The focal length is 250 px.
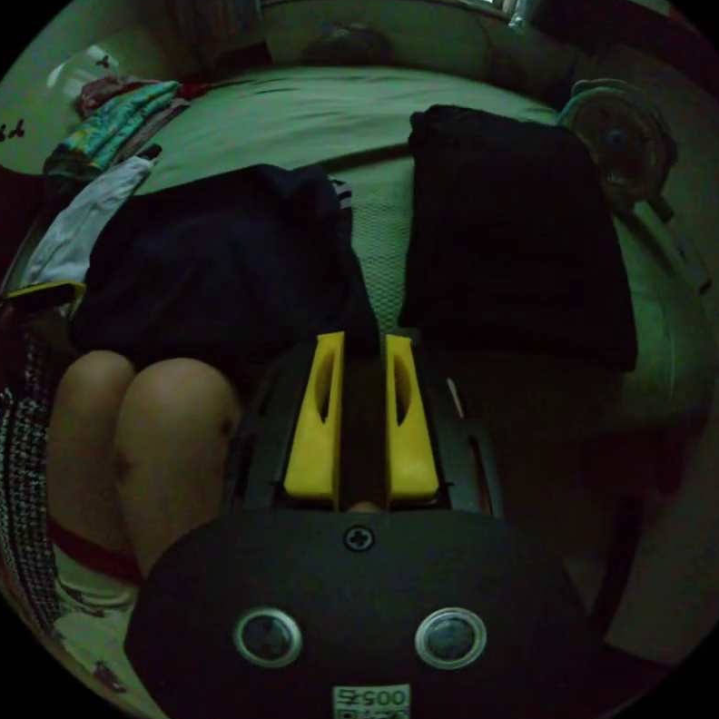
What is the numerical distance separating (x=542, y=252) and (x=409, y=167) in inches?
11.80

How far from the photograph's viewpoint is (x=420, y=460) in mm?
68

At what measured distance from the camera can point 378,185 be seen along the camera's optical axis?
336mm

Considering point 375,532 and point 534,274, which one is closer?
point 375,532

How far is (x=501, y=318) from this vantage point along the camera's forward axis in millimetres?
181

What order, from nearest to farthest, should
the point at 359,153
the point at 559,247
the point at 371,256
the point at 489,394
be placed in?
the point at 559,247, the point at 489,394, the point at 371,256, the point at 359,153

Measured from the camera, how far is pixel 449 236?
0.654 feet

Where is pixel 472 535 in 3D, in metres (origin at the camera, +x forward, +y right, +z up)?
(0.045, 0.025, -0.039)

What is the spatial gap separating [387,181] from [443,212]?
0.644ft

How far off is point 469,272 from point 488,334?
0.053m

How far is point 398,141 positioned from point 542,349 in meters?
0.432

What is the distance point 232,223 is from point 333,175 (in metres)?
0.177

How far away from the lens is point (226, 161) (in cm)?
37.7

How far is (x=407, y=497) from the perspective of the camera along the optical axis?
0.205 ft

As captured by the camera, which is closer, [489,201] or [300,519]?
[300,519]

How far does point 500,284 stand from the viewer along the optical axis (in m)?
0.181

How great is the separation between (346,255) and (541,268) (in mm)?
201

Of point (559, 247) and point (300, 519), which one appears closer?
point (300, 519)

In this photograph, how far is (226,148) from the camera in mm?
395

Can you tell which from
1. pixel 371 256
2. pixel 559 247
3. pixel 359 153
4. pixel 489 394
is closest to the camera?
pixel 559 247

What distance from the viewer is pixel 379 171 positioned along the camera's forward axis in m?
0.347

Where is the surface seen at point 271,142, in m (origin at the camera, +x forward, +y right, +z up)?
(0.394, -0.188, 0.446)

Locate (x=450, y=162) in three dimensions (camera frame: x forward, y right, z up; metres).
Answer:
(0.214, 0.098, 0.212)
